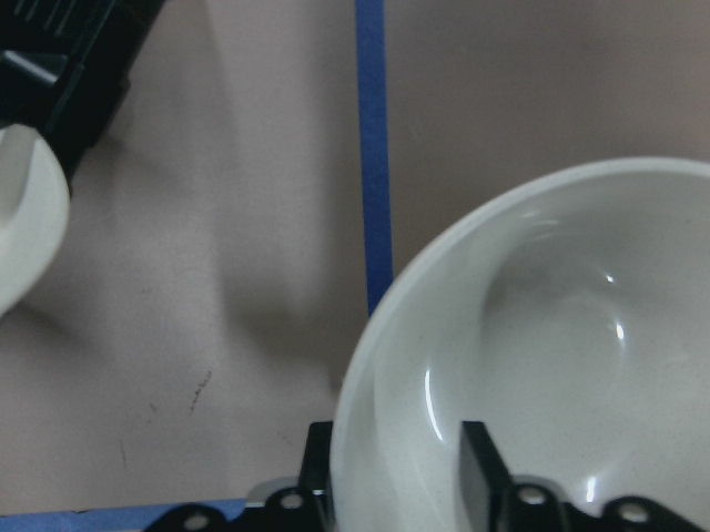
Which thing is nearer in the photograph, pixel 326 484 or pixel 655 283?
pixel 326 484

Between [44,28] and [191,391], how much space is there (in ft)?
0.433

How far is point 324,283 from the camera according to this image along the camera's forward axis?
0.633 ft

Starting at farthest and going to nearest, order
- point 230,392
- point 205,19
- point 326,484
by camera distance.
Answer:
point 230,392 → point 205,19 → point 326,484

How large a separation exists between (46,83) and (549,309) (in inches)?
7.24

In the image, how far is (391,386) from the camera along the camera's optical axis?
0.564ft

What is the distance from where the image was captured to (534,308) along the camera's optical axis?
0.184m

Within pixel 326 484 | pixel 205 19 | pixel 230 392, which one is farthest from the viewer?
pixel 230 392

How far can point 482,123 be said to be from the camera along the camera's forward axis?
18.5 centimetres

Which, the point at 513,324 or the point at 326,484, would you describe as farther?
the point at 513,324

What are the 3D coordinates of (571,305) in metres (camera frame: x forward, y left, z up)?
(0.184, -0.074, -0.015)

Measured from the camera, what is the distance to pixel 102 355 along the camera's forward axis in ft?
0.628

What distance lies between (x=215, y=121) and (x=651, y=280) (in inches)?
6.29

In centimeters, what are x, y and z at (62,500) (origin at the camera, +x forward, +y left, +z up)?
(19.8, 11.5, -9.1)

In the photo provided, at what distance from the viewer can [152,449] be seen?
0.198 metres

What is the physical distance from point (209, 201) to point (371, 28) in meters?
0.082

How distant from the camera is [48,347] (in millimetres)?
189

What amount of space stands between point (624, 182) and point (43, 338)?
0.205m

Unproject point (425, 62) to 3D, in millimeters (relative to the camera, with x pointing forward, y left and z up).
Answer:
(179, -21, 70)

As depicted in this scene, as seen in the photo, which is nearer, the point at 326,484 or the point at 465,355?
the point at 326,484

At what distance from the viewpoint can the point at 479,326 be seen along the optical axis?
0.184 m

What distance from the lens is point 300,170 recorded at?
18.3 cm

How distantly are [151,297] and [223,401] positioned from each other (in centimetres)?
4.8
